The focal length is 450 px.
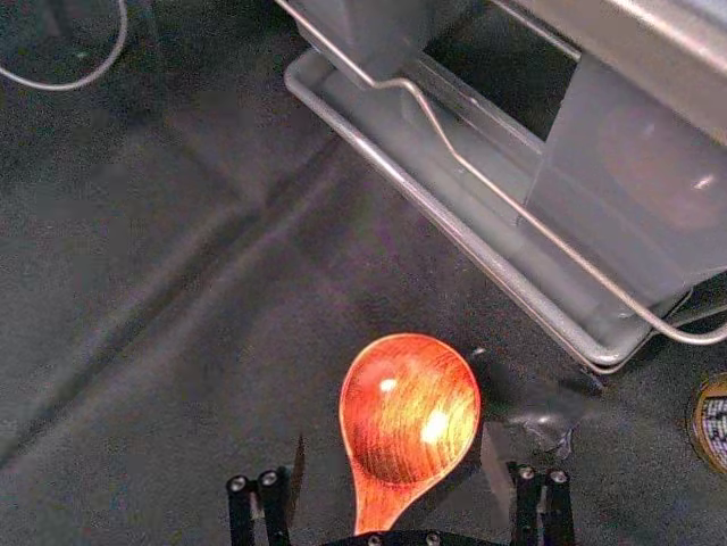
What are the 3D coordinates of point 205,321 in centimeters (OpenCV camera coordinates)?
(-8.8, 2.6, 25.0)

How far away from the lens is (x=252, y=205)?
0.874 feet

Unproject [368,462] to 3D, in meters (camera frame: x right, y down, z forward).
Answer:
(0.003, 0.085, 0.200)

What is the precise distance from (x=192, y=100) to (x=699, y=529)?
35.2cm

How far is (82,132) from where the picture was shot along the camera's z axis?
0.298m

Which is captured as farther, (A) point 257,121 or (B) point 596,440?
(A) point 257,121

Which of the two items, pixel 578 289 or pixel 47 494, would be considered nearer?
pixel 578 289

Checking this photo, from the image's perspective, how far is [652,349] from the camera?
0.678 feet

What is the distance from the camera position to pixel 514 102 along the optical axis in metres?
0.257

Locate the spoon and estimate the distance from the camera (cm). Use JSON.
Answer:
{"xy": [409, 416], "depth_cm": 20.2}

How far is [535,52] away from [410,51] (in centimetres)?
10.0

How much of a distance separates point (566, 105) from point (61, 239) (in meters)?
0.294

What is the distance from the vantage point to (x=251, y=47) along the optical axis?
297 mm

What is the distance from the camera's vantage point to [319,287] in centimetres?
24.4

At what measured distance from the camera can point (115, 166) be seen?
288 millimetres

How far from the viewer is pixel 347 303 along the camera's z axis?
0.239m

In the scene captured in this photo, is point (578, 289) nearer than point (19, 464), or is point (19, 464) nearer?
point (578, 289)

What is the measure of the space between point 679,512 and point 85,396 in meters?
0.299
